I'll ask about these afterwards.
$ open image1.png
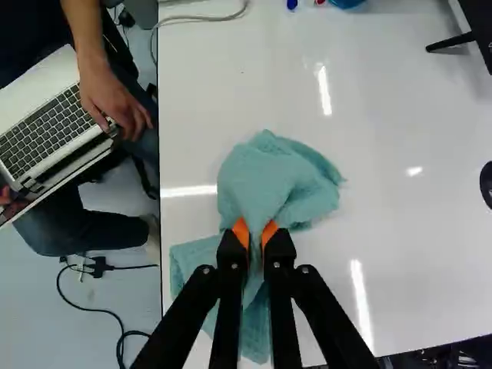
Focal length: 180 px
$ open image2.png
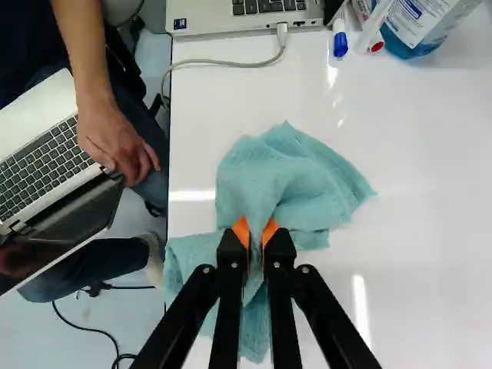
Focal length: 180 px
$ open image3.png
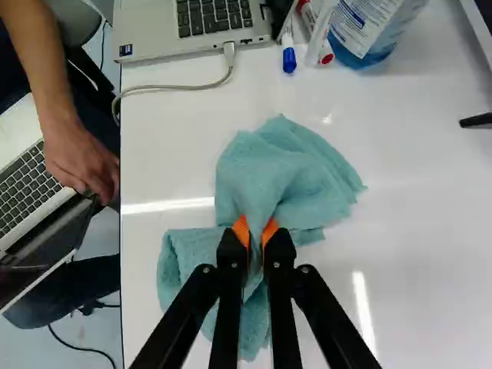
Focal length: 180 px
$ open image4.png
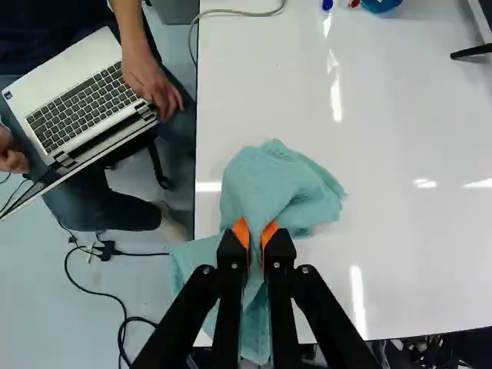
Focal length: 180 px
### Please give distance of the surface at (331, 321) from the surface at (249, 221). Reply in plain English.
The distance is about 8.0 cm.

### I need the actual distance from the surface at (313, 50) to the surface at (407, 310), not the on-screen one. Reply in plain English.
~41.5 cm

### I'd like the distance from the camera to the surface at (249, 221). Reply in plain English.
14.4 cm from the camera.

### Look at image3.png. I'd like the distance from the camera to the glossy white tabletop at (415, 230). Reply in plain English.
I'd say 20.9 cm.

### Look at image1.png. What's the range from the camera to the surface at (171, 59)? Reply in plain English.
29.5 cm, roughly.

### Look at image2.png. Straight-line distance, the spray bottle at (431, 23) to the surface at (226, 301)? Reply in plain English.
Best guess: 34.3 cm.

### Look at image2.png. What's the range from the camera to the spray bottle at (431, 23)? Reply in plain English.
I'd say 19.5 cm.

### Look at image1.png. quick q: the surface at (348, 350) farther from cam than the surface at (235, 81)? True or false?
false

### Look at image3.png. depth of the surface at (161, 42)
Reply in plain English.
The depth is 24.5 cm.

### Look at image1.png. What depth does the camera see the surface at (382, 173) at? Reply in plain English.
It's about 25.7 cm away.

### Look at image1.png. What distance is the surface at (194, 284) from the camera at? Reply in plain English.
It's roughly 11.3 cm from the lens.

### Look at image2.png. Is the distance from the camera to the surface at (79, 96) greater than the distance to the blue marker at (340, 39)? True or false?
true

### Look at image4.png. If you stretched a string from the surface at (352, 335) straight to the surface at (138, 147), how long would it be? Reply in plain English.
About 74.7 cm apart.

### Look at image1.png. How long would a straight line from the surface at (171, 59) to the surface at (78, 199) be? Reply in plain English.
Approximately 46.9 cm.

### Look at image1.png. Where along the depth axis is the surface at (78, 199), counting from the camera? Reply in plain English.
Maybe 50.0 cm.

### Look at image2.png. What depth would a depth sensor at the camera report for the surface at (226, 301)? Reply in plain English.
Roughly 10.2 cm.

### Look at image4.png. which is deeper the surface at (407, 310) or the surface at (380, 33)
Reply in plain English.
The surface at (380, 33) is the farther one.

